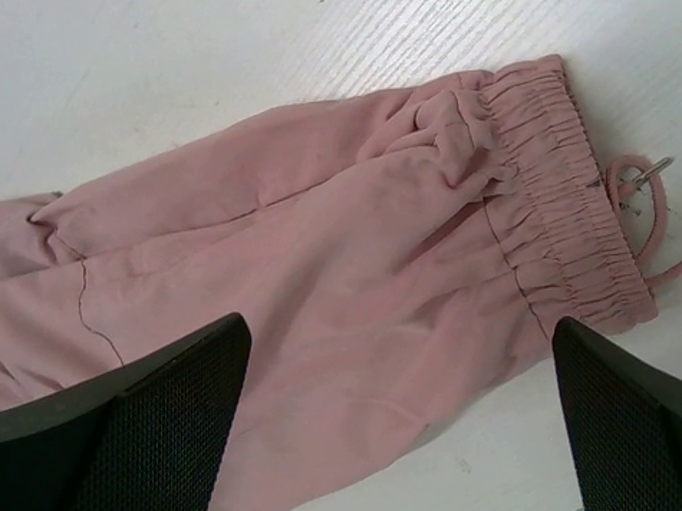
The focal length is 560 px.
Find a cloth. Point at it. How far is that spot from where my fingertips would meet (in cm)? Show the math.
Where the fingertips would meet: at (398, 325), depth ≈ 14.9 cm
Cloth: at (401, 240), depth ≈ 24.3 cm
Ahead = object depth − fingertip depth = 24.3 − 14.9 = 9.4 cm
Right of the fingertips ≈ -0.3 cm
Down from the fingertips ≈ -2.6 cm
Straight-line distance = √(ahead² + right² + down²) = √(9.4² + (-0.3)² + (-2.6)²) = 9.8 cm
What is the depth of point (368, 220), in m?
0.243
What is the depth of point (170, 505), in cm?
10.4
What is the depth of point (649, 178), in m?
0.254
